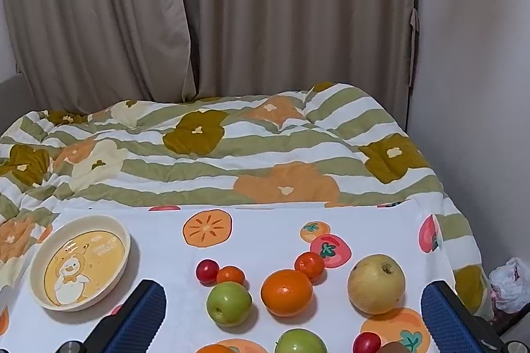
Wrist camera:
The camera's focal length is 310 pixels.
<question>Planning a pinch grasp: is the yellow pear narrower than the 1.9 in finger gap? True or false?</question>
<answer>False.</answer>
